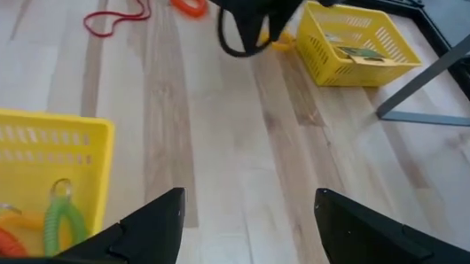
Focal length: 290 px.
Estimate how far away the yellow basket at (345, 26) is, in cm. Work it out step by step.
True size ~ 16.3 cm
Edges: (297, 41), (416, 55)
Size in the image = sqrt((416 - 297)**2 + (55 - 41)**2) = 120 px
Depth = focal length * true size / size in the image = 290 * 16.3 / 120 = 39.4 cm
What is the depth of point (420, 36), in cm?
56.2
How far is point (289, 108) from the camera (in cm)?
35.2
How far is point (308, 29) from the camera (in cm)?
38.3
